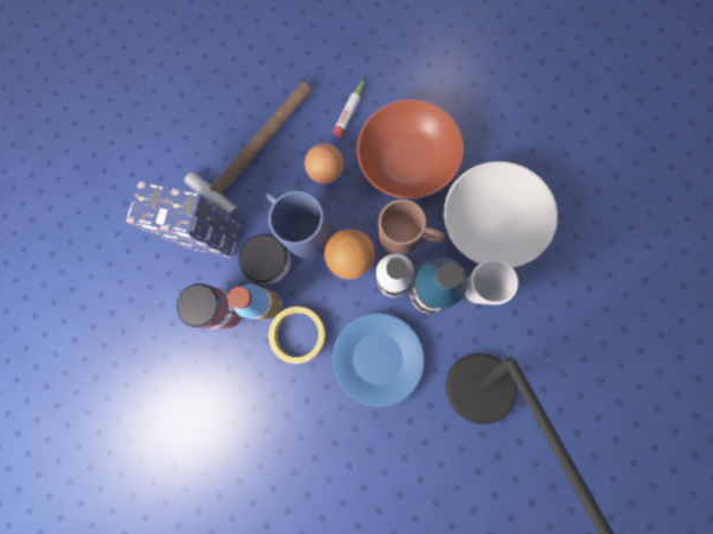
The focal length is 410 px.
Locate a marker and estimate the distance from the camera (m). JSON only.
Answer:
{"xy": [349, 110], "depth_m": 0.748}

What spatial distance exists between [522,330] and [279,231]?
17.09 inches

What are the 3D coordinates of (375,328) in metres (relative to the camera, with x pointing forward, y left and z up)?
(0.689, -0.032, -0.103)

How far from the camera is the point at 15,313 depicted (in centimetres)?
74.1

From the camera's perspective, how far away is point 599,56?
754 mm

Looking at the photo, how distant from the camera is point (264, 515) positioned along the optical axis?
2.159 ft

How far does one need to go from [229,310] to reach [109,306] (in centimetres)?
26.4

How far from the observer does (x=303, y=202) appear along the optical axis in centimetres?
66.8

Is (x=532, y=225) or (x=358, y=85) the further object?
(x=358, y=85)

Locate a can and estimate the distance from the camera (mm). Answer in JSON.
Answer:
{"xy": [207, 308], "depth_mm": 596}

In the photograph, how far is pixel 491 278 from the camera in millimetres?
669

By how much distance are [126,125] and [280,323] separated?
49.6cm

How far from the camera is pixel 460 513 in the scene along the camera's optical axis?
2.105 feet

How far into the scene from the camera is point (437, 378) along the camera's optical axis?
678 millimetres

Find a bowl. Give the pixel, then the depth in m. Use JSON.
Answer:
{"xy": [501, 213], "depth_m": 0.713}

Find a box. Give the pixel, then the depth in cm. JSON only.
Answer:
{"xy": [183, 219], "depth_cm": 57.3}

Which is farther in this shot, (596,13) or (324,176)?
(596,13)

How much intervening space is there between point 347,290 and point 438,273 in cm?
25.1

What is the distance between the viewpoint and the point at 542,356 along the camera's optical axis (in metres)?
0.674

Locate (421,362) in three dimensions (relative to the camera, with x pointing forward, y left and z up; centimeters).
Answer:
(66.4, -10.6, -15.4)

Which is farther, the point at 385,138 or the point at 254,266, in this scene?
the point at 385,138
